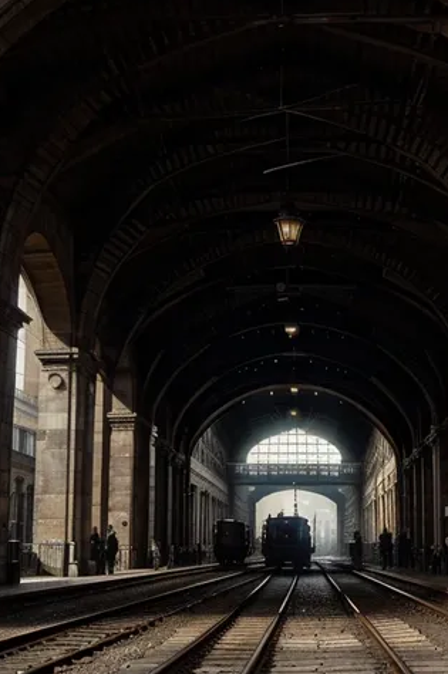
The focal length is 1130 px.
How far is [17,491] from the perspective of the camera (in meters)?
44.3

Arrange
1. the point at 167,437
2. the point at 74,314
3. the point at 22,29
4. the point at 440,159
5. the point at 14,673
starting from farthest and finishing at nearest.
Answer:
the point at 167,437 → the point at 74,314 → the point at 440,159 → the point at 22,29 → the point at 14,673

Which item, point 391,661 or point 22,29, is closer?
point 391,661

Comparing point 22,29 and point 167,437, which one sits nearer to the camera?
point 22,29

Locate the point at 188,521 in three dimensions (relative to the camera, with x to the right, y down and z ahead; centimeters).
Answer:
(-167, 864, 5337)

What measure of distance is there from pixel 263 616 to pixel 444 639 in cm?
483

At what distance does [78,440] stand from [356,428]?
49.1 metres

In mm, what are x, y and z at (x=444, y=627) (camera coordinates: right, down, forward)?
(2829, 3729, 14578)

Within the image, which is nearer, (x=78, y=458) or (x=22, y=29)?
(x=22, y=29)

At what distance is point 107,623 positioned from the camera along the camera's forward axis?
1468 cm

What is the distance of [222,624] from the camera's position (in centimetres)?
1481

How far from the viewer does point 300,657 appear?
10997 mm

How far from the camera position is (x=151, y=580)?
29.0 meters

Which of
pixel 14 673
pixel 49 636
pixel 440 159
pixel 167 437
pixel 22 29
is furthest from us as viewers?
pixel 167 437

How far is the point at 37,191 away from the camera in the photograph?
20.5m

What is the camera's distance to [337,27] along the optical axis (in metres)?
18.2

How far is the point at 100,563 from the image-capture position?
1115 inches

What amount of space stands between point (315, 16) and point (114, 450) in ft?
68.8

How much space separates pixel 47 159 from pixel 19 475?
26.5 metres

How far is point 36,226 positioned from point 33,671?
14759 mm

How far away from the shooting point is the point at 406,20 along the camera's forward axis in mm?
16420

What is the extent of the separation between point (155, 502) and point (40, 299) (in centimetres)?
1729

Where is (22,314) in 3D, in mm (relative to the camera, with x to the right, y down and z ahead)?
(-3779, -415, 21171)
